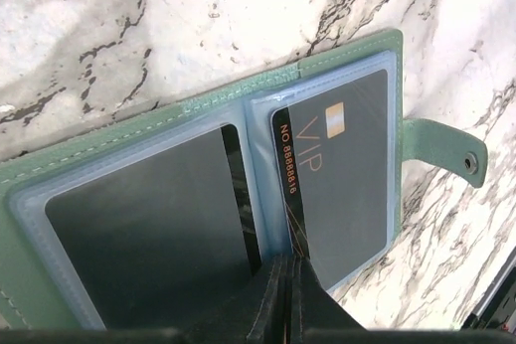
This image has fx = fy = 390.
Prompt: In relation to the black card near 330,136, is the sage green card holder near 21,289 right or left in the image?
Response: left

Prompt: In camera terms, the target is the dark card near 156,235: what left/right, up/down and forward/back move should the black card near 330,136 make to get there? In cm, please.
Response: 4.9 left / 3.3 down / 3.2 back

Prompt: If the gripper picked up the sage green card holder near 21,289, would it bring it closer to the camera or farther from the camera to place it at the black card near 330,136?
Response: farther

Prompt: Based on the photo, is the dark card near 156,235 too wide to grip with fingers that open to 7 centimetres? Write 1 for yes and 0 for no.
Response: 0

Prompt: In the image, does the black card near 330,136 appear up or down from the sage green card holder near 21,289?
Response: up

